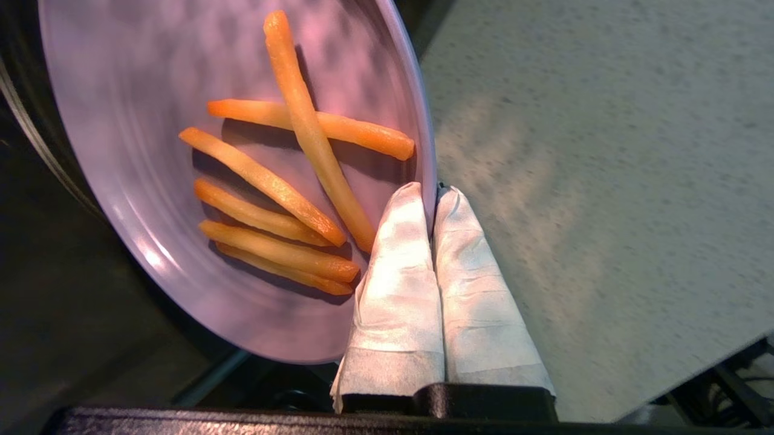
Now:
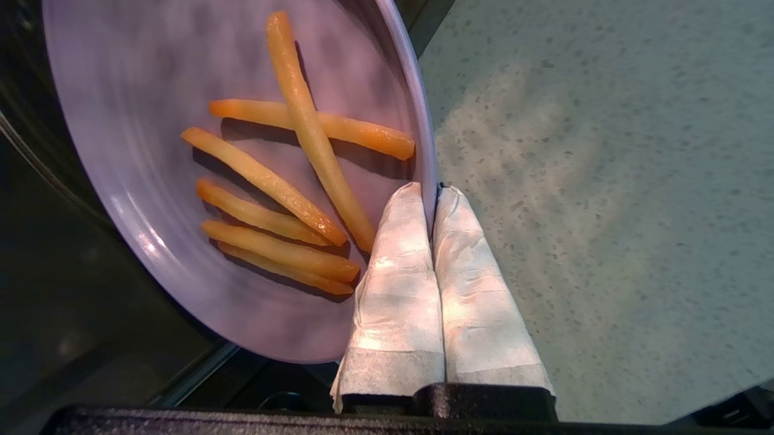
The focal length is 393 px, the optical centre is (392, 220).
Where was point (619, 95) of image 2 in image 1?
[566, 123]
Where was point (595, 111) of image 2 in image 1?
[548, 137]
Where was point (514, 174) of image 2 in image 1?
[486, 191]
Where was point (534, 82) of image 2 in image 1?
[496, 114]
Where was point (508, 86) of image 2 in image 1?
[476, 118]
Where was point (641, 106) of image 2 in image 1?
[584, 132]
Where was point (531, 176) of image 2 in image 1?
[500, 193]
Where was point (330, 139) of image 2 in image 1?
moved
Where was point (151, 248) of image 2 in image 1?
moved
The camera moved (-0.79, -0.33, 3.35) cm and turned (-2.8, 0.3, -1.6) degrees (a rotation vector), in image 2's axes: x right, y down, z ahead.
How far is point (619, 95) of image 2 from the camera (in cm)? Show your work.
Same point in image 1: (566, 123)
Lens distortion: small
Corrected for the turn = (566, 123) rotated by (2.8, -0.3, 1.6) degrees = (569, 108)
Parallax in x = 569 - 619 = -50 px
Pixels from centre = 569 - 392 = 177 px
Depth = (focal length * move right - pixels from centre * move ahead) / parallax = (393 * (-0.79) - 177 * 3.35) / (-50) = (-310.47 - 592.95) / (-50) = -903.42 / (-50) = 18.1 cm
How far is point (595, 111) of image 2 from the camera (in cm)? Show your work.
Same point in image 1: (548, 137)
Lens distortion: small
Corrected for the turn = (548, 137) rotated by (2.8, -0.3, 1.6) degrees = (550, 121)
Parallax in x = 550 - 595 = -45 px
Pixels from centre = 550 - 392 = 158 px
Depth = (focal length * move right - pixels from centre * move ahead) / parallax = (393 * (-0.79) - 158 * 3.35) / (-45) = (-310.47 - 529.3) / (-45) = -839.77 / (-45) = 18.7 cm
